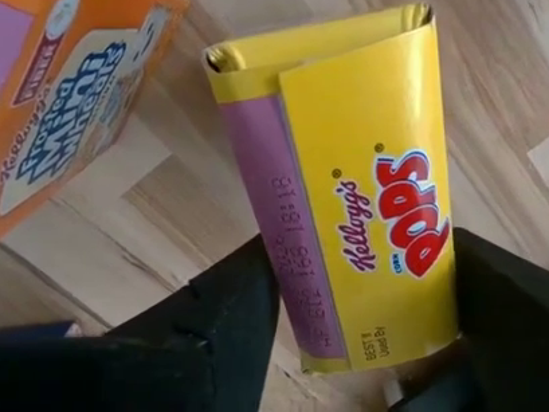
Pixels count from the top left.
### How far left or right of the fingertips is the yellow cereal box at 360,197?
Left by 0.5 centimetres

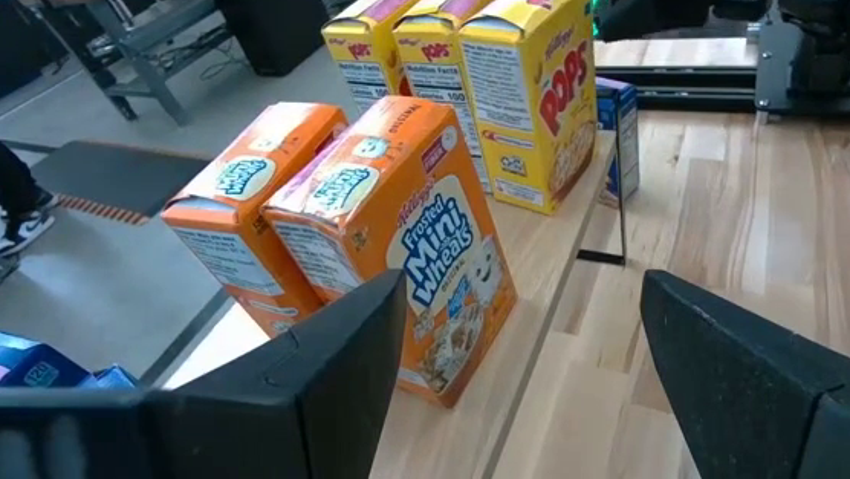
### How far left or right of the fingertips is the orange boxes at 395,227?
Left by 4.3 centimetres

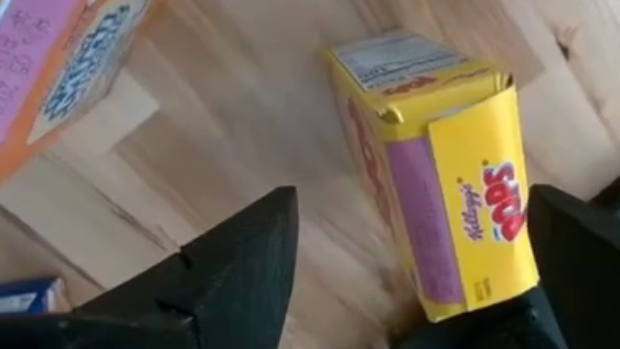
### How far left or right of the fingertips is the yellow cereal box at 448,189?
Right by 1.1 centimetres

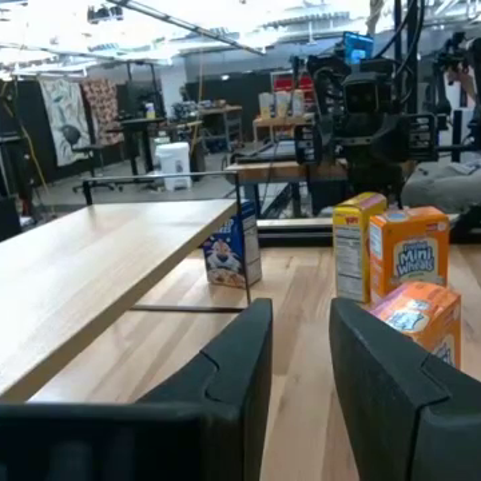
### How far left or right of the fingertips is the orange box at 418,321?
Right by 8.0 centimetres

